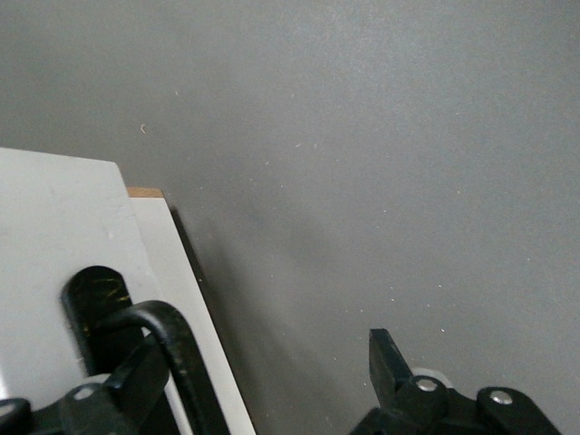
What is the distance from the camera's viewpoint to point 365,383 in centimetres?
26.7

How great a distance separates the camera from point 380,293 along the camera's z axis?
26.0 centimetres

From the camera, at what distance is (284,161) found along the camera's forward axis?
0.908 ft

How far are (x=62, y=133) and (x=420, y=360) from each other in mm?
380

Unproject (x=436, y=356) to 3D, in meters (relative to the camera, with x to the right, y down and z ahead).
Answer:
(0.103, 0.097, 0.251)

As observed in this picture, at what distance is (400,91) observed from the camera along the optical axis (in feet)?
0.812

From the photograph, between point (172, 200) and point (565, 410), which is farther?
point (172, 200)

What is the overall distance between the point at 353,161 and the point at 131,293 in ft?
0.567

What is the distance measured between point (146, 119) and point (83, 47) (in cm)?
10.0

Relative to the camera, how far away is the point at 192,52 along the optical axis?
29.4 cm

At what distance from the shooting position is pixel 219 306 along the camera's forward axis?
0.300 metres

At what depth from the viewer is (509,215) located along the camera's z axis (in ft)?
0.760

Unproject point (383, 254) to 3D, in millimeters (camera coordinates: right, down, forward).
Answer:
(67, 24, 258)

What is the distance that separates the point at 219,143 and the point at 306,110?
3.07 inches

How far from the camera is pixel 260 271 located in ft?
0.942

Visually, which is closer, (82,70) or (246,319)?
(246,319)

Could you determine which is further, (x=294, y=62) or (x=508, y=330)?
(x=294, y=62)
